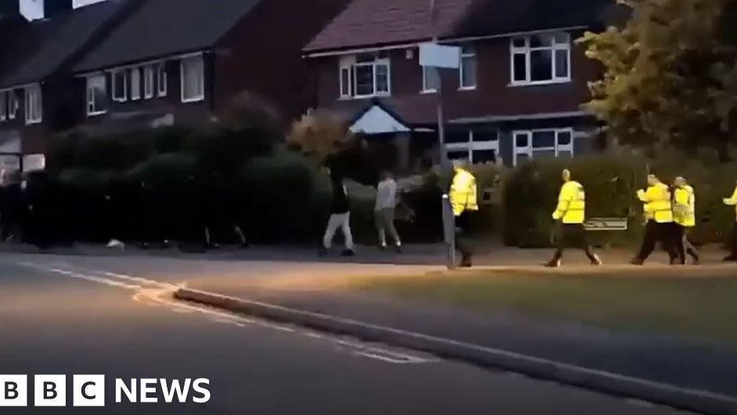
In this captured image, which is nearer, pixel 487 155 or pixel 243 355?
pixel 243 355

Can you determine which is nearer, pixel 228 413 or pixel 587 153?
pixel 228 413

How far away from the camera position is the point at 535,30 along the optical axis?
45.3 meters

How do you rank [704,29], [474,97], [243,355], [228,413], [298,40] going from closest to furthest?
1. [228,413]
2. [243,355]
3. [704,29]
4. [474,97]
5. [298,40]

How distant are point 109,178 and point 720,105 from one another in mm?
14494

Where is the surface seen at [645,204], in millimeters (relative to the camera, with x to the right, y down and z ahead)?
(5044, -50, 27954)

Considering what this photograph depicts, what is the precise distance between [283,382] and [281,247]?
21725 millimetres

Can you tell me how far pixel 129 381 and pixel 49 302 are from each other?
322 inches

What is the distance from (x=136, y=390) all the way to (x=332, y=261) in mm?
17596

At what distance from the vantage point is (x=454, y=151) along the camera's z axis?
48117 millimetres

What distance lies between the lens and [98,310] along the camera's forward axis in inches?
747

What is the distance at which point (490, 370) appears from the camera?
46.0 feet

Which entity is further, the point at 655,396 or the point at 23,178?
the point at 23,178

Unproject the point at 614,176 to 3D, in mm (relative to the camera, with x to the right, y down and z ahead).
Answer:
(5107, -641, 31816)

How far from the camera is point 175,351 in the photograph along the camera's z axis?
1451cm

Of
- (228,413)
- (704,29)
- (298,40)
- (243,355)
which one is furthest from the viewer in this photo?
(298,40)

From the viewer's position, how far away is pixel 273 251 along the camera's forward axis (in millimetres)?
33041

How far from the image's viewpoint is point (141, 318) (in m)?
18.1

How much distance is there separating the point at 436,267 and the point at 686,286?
6440mm

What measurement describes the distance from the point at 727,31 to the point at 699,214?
4430 mm

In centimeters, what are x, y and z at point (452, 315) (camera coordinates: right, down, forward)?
(97, 125, 1771)

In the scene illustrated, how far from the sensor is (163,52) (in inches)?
2214

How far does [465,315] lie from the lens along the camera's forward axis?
17707 mm
